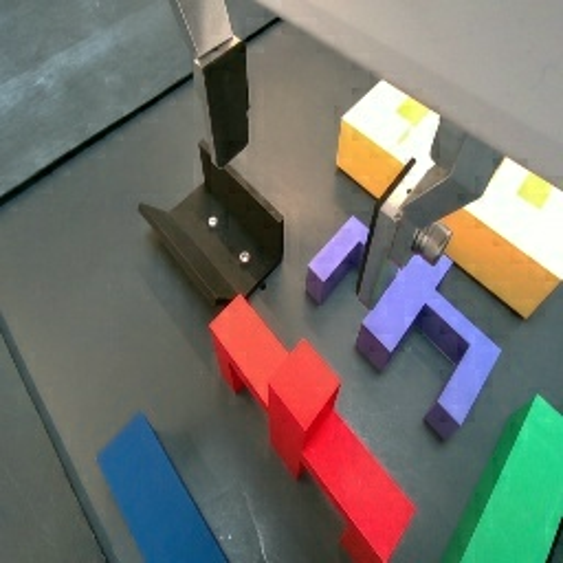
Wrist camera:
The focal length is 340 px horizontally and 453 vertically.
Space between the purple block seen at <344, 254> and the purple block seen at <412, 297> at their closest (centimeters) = 4
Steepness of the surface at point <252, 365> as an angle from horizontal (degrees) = 1
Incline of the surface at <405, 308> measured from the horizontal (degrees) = 0
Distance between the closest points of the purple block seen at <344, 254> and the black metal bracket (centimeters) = 3
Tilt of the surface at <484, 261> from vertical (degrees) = 0
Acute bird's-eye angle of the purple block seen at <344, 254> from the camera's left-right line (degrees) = 45
